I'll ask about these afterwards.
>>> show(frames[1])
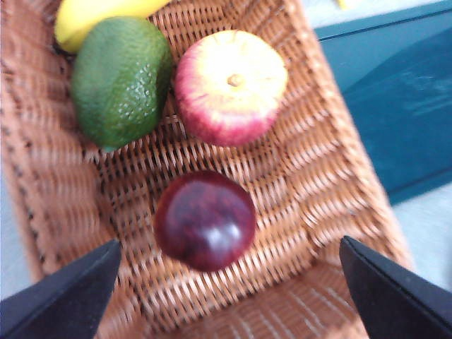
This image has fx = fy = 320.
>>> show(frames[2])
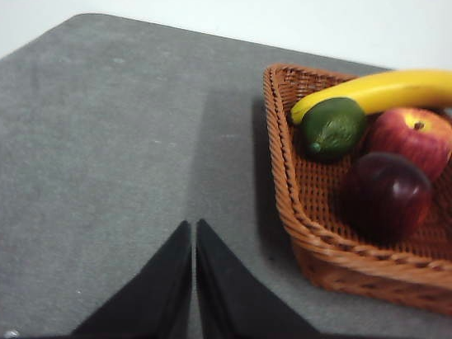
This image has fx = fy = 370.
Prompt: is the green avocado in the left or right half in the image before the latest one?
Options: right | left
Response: left

